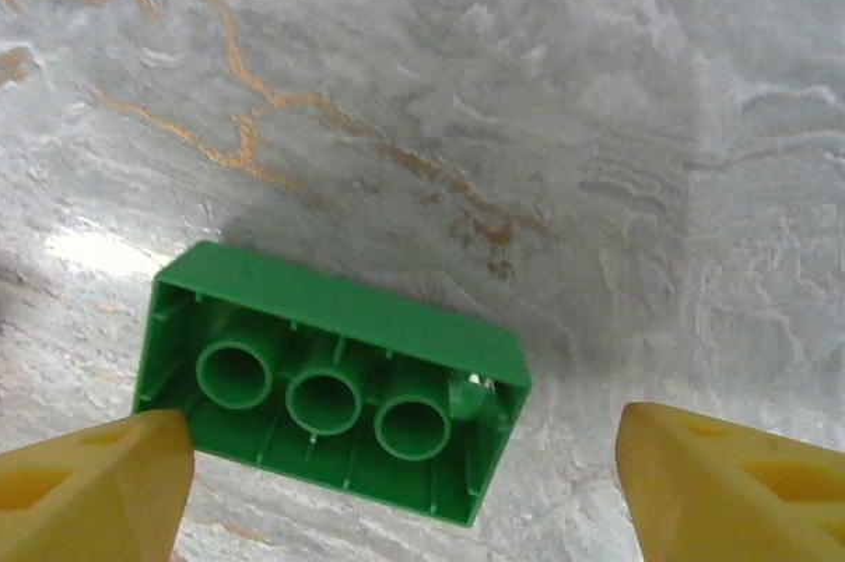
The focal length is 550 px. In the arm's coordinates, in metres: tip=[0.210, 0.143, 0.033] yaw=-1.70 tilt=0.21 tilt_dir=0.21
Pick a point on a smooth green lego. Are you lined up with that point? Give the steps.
Smooth green lego: at (305, 373)
Going straight down, the gripper lands at: (405, 432)
Offset right in the image ≈ -0.016 m
Offset up in the image ≈ 0.013 m
Image right, in the arm's axes = (cos(yaw), sin(yaw)) = (cos(-1.70), sin(-1.70)) = (-0.129, -0.992)
Image up, in the arm's axes = (-sin(yaw), cos(yaw)) = (0.992, -0.129)
Move = offset right × image right + offset up × image up = -0.016 × (-0.129, -0.992) + 0.013 × (0.992, -0.129) = (0.015, 0.014) m
New position = tip + move = (0.210, 0.143) + (0.015, 0.014) = (0.225, 0.157) m
Length of the move = √(0.015² + 0.014²) = 0.021 m
Lined up (within 0.02 m)? 0.021 ≥ 0.02, so no
